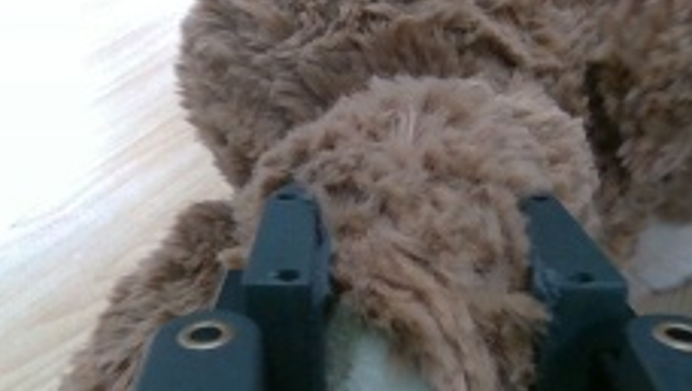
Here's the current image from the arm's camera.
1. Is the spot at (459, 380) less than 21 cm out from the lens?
Yes.
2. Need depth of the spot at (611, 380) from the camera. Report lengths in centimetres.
7.5 cm.
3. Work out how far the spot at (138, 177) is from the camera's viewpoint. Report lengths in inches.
13.5 in.
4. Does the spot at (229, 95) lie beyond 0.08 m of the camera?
Yes.
